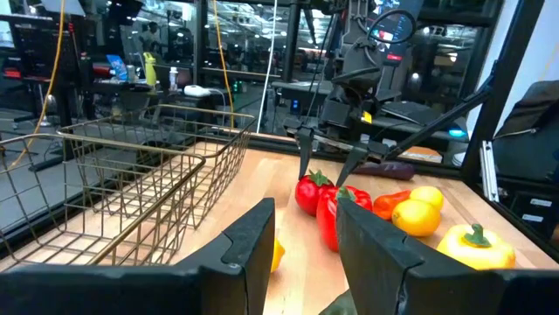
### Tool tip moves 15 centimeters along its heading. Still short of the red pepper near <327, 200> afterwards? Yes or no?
Yes.

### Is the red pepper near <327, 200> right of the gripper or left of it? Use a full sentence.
To reach the red pepper near <327, 200>, the hand has to go right.

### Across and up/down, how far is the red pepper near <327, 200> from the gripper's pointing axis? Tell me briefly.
It's 5.0 centimeters right and 12.6 centimeters down.

